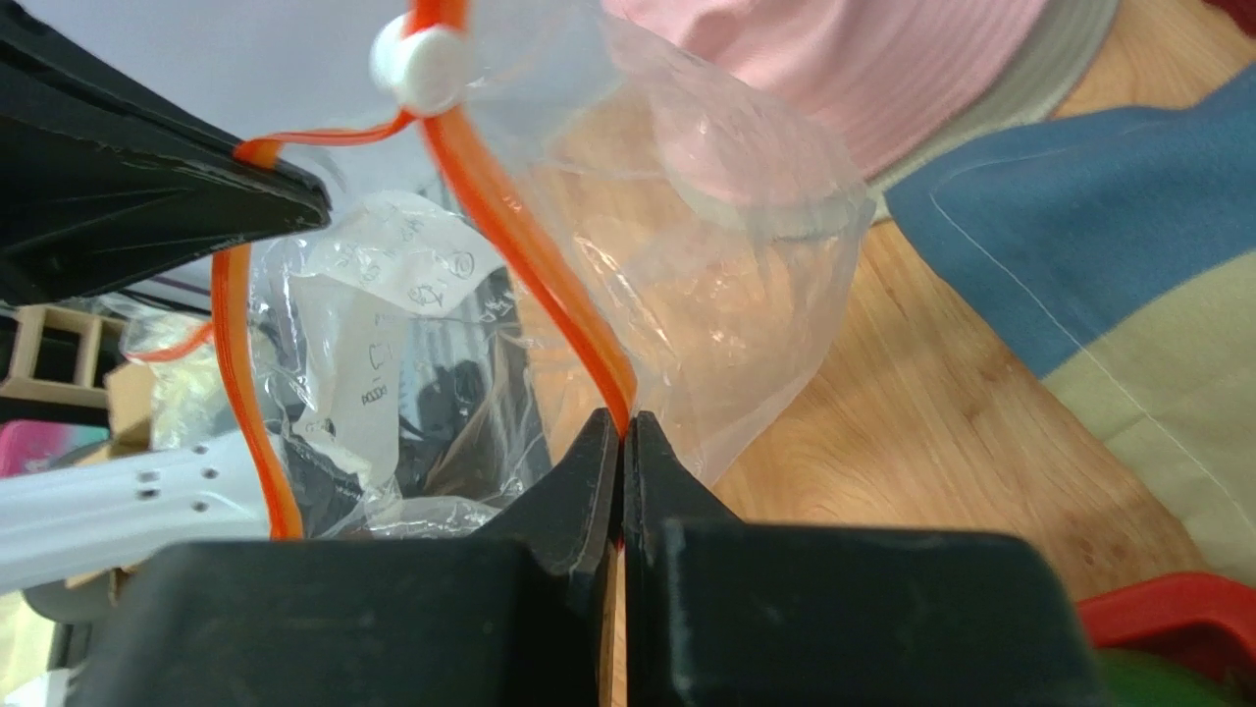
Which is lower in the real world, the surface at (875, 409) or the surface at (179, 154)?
surface at (875, 409)
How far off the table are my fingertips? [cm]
22.6
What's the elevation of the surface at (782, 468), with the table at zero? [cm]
0.0
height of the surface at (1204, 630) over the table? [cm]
7.7
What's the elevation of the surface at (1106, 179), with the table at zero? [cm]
10.8
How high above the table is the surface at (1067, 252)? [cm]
9.3
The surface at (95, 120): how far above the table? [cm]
31.4
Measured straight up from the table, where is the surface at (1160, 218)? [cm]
11.0
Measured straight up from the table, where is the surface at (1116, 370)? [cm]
7.9
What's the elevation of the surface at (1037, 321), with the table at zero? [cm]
7.7
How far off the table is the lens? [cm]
34.7
